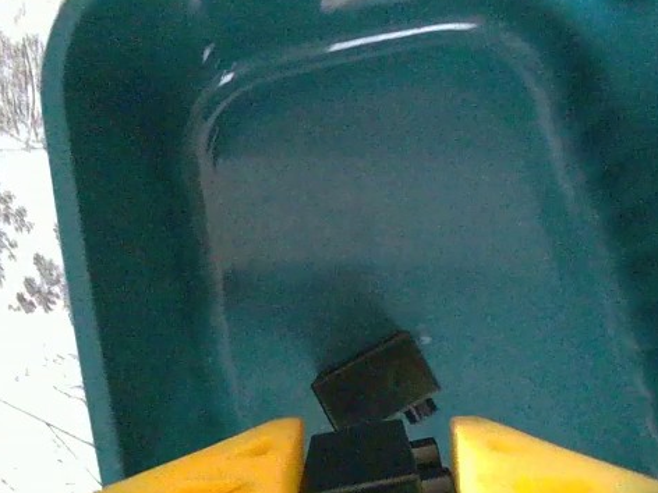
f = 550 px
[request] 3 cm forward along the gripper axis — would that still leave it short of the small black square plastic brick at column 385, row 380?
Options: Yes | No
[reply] Yes
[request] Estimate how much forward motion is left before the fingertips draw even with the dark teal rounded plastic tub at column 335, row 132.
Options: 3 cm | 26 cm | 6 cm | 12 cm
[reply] 12 cm
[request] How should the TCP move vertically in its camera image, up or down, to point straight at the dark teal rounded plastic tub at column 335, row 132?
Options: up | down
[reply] up
